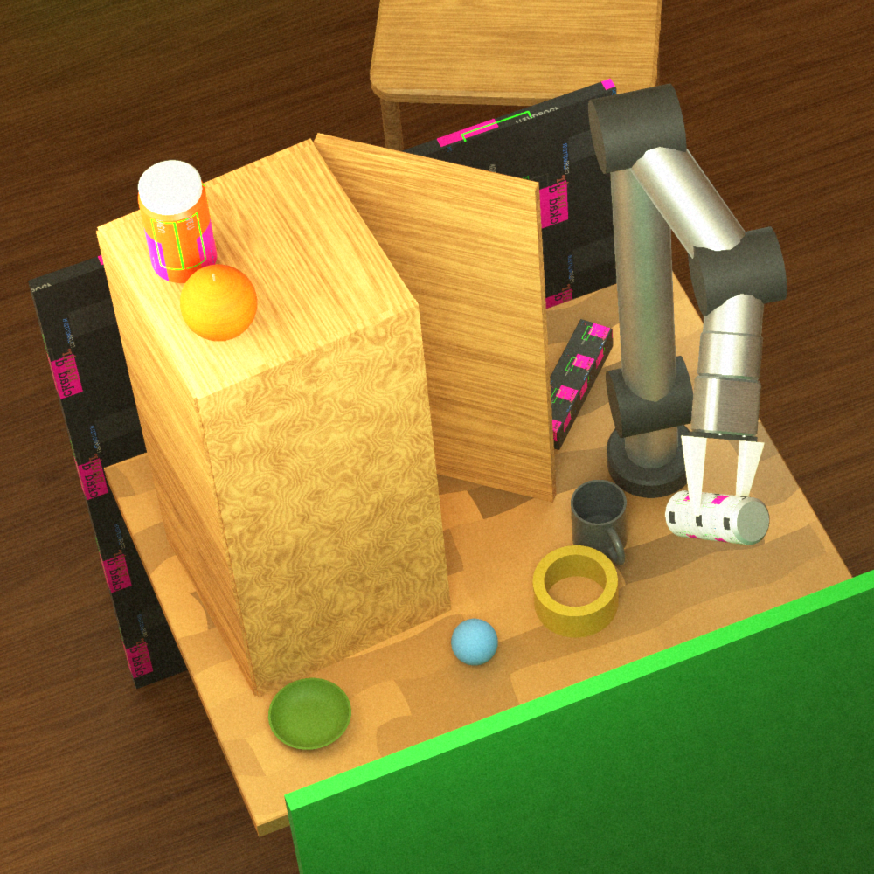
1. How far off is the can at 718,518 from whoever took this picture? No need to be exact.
3.6 m.
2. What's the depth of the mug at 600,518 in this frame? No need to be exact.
4.0 m.
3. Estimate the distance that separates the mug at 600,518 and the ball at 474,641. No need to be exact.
0.3 m.
